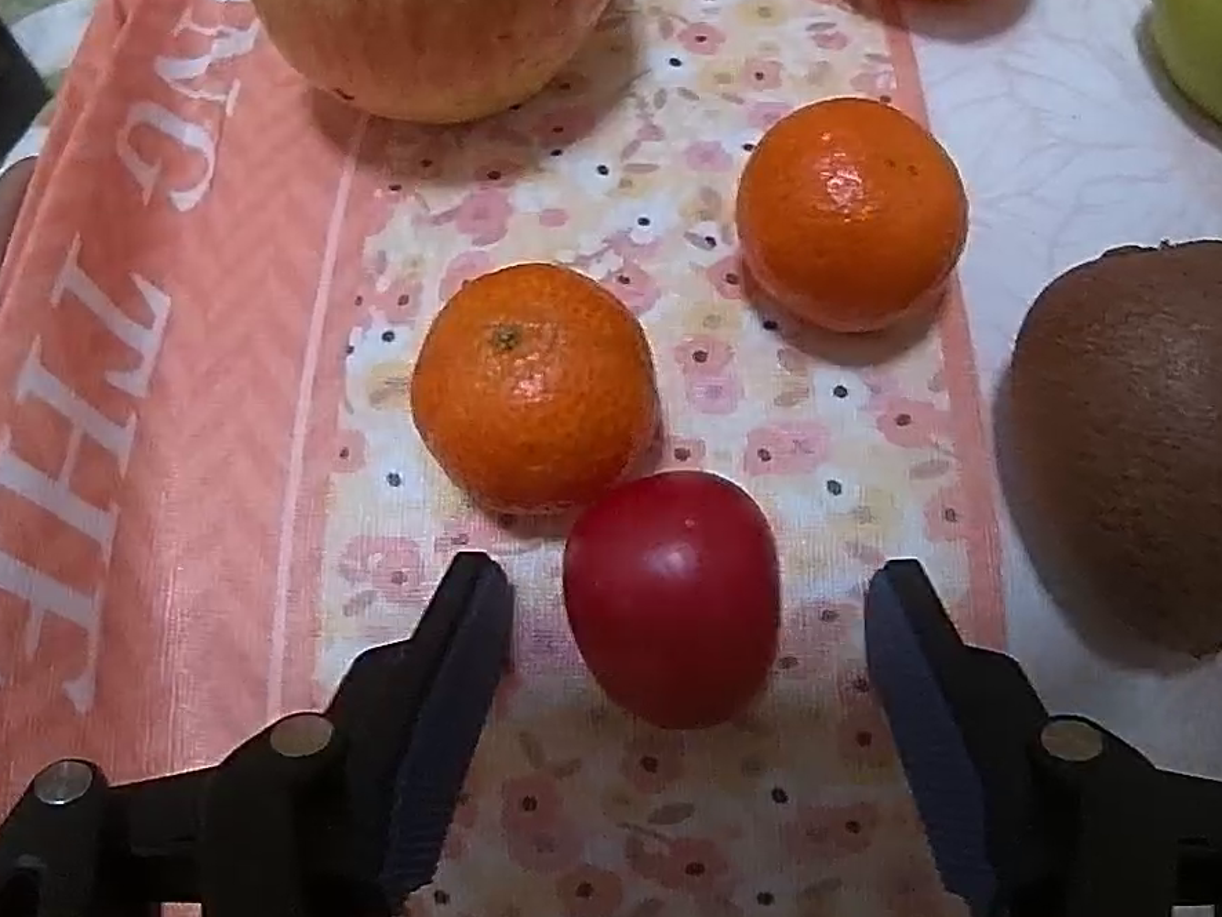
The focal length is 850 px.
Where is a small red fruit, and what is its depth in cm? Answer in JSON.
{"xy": [669, 589], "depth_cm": 10.2}
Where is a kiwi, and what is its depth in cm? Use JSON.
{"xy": [1167, 403], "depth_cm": 10.0}
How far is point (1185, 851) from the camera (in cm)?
6.0
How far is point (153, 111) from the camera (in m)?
0.15
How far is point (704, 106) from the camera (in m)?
0.16
